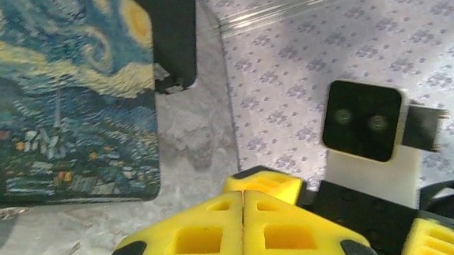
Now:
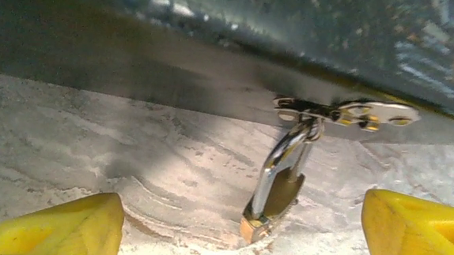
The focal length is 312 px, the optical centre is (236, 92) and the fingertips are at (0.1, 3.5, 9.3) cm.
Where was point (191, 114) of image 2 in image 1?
out of view
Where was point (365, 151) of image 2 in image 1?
[67, 217]
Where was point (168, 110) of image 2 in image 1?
out of view
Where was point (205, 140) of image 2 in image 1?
out of view
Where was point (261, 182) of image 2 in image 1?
out of view
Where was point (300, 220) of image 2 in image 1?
out of view
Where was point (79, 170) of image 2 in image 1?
out of view
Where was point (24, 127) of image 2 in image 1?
out of view
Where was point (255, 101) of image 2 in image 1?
out of view
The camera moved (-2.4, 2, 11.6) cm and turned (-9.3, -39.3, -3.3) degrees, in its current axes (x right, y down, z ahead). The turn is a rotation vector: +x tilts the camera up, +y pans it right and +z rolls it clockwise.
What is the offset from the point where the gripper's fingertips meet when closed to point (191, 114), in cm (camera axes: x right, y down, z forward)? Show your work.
Same point in image 1: out of view, so can't triangulate
Depth by eye ~ 12.9 cm
Right of the camera = (x - centre x) * depth / focal length = (191 - 236) * 12.9 / 312 = -1.9 cm
Down from the camera = (y - centre y) * depth / focal length = (114 - 92) * 12.9 / 312 = 0.9 cm
Offset = (right, down, depth) - fingertips = (-1.9, 0.9, 12.9) - (0.1, 3.5, 9.3) = (-2.0, -2.6, 3.6) cm
Between the fingers? no
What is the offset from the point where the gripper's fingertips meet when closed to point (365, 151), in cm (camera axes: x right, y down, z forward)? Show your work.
Same point in image 1: (67, 217)
Lens distortion: small
Without the rotation = (67, 217) rotated by (9.3, 39.3, 3.3) degrees = (294, 147)
Shift in x = 294 - 365 = -71 px
Pixels from centre = 294 - 236 = 58 px
Depth = (focal length * move right - pixels from centre * move ahead) / shift = (312 * (-2.4) - 58 * 11.6) / (-71) = (-748.8 - 672.8) / (-71) = -1421.6 / (-71) = 20.0 cm
Right of the camera = (x - centre x) * depth / focal length = (365 - 236) * 20.0 / 312 = 8.3 cm
Down from the camera = (y - centre y) * depth / focal length = (151 - 92) * 20.0 / 312 = 3.8 cm
Offset = (right, down, depth) - fingertips = (8.3, 3.8, 20.0) - (0.1, 3.5, 9.3) = (8.2, 0.3, 10.7) cm
Between the fingers? no
